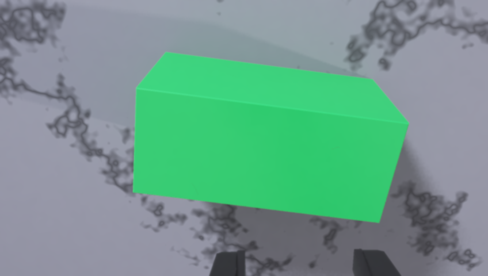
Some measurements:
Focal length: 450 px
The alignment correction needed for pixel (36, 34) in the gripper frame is 11 cm left and 4 cm up.
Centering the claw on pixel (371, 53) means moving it 4 cm right and 3 cm up.
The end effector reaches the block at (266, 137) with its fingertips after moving 1 cm left, 1 cm up and 5 cm forward.
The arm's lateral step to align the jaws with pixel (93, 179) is 10 cm left.
